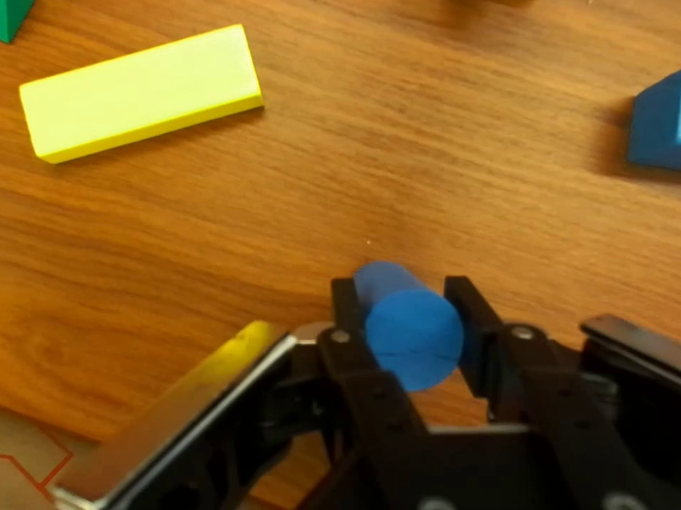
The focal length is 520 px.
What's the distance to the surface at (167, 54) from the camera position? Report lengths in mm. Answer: approximately 205 mm
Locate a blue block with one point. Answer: (413, 336)
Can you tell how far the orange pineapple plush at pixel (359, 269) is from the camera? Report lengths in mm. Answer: no orange pineapple plush in view
